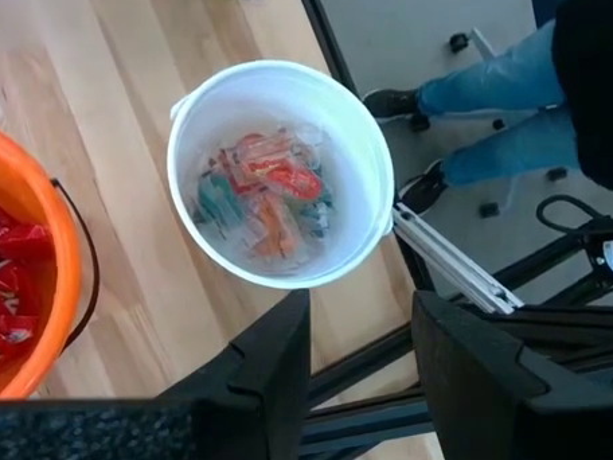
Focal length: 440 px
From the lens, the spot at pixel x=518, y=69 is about 927 millimetres away.
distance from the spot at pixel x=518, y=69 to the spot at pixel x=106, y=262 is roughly 931 millimetres
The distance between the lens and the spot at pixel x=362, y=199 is 318 millimetres.
